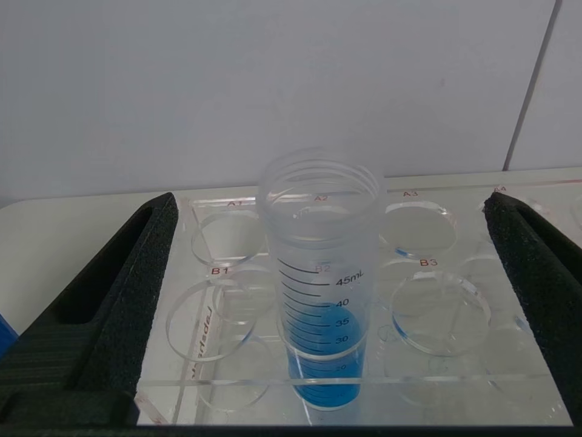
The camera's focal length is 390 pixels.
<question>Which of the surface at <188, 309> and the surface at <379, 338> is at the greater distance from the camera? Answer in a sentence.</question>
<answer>I think the surface at <188, 309>.</answer>
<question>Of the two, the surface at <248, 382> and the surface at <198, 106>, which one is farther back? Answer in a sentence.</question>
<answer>It would be the surface at <198, 106>.</answer>
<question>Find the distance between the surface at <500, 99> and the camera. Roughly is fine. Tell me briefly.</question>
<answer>About 24 cm from the camera.</answer>
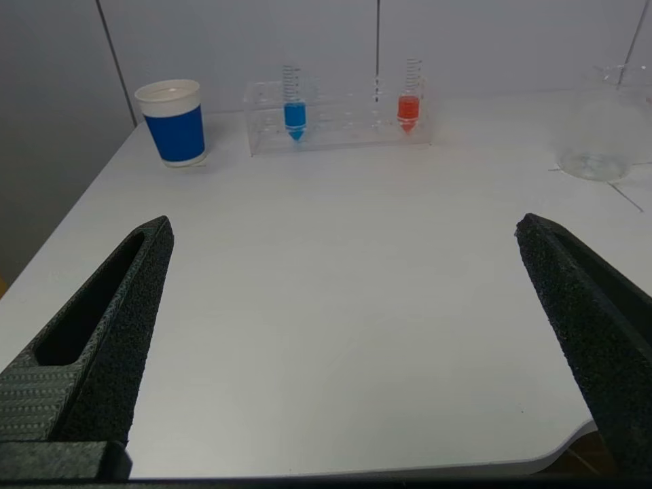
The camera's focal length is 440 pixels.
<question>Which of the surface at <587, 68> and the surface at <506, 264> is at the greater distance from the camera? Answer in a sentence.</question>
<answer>I think the surface at <587, 68>.</answer>
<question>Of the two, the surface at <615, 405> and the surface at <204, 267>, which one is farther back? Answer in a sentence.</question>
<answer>It would be the surface at <204, 267>.</answer>
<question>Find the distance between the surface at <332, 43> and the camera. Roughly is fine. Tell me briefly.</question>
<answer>About 66 cm from the camera.</answer>
